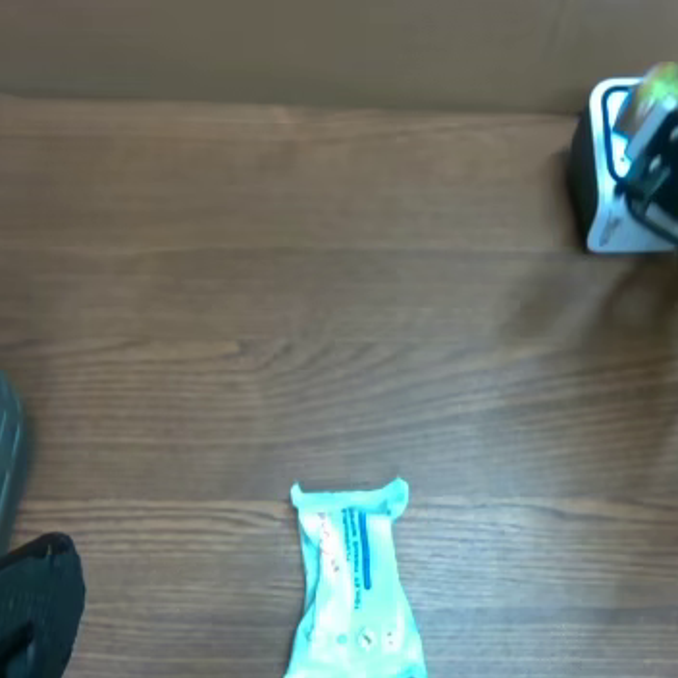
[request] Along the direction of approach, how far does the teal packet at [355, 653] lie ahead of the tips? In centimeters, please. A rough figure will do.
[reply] 18 cm
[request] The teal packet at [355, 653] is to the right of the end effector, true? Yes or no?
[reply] No
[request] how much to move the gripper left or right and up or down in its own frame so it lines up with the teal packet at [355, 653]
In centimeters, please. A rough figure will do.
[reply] 3 cm to the left; 25 cm down
